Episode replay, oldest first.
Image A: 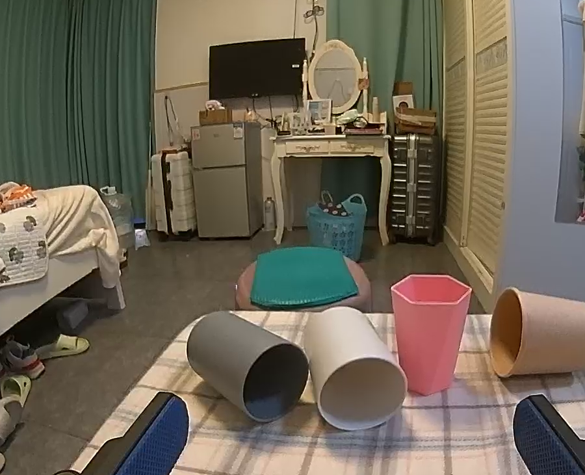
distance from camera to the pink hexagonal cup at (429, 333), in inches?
About 12.1 inches
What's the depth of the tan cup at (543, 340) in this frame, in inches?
About 11.5 inches
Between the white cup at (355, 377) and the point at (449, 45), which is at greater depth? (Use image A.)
The point at (449, 45)
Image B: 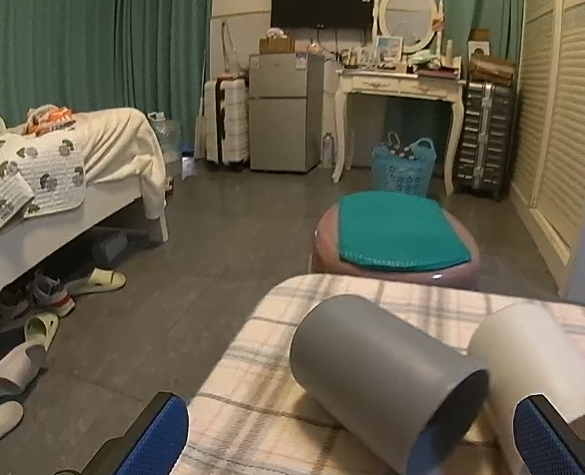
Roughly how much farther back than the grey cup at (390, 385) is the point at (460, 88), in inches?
About 73.8 inches
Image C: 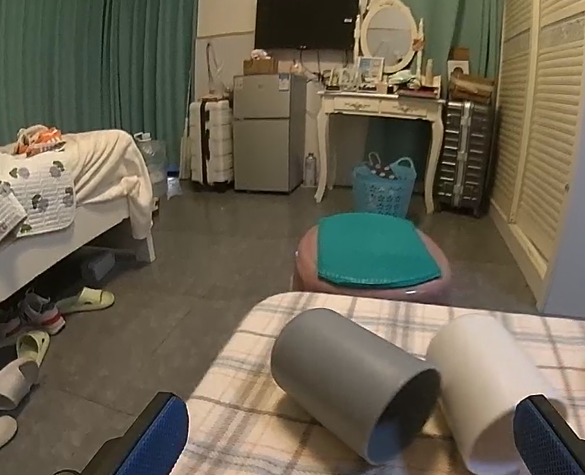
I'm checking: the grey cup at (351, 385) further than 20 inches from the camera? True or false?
False
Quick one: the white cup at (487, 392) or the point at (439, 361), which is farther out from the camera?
The point at (439, 361)
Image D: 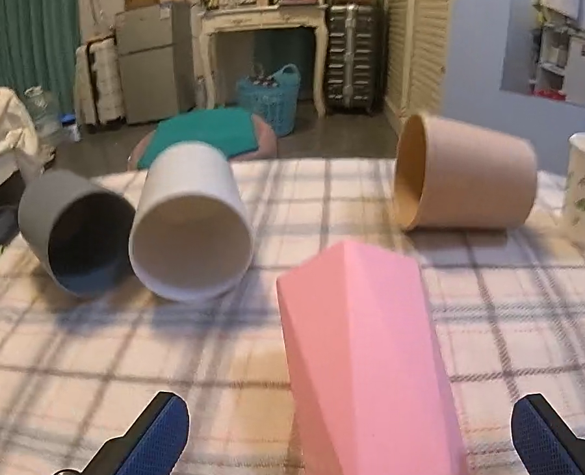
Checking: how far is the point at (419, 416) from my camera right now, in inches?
About 4.2 inches
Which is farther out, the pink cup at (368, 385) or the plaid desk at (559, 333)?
The plaid desk
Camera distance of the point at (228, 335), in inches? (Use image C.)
About 48.5 inches
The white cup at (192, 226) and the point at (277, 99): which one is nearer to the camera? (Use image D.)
The white cup at (192, 226)
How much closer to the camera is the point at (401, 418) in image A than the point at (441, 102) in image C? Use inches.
72.3 inches
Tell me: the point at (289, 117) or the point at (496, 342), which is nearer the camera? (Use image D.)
The point at (496, 342)
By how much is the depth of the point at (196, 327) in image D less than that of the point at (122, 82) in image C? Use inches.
118.2 inches
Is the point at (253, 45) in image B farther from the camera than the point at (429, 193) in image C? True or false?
True
